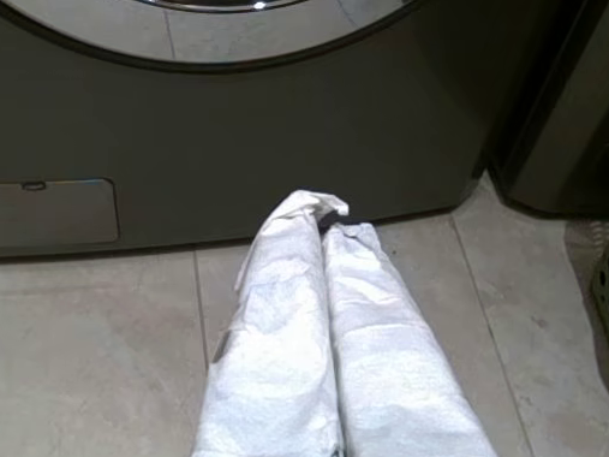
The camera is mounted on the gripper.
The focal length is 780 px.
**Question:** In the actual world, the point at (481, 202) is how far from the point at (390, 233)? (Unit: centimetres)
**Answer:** ~13.9 cm

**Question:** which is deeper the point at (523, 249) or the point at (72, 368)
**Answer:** the point at (523, 249)

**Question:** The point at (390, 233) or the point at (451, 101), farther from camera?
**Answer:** the point at (390, 233)

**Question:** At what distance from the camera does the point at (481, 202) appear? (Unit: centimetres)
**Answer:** ~106.1 cm

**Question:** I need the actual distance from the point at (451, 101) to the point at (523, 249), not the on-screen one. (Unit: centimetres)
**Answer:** ~26.4 cm

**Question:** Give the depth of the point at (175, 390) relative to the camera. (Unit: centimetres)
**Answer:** ~84.2 cm

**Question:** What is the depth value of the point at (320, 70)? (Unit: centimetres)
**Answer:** ~76.5 cm

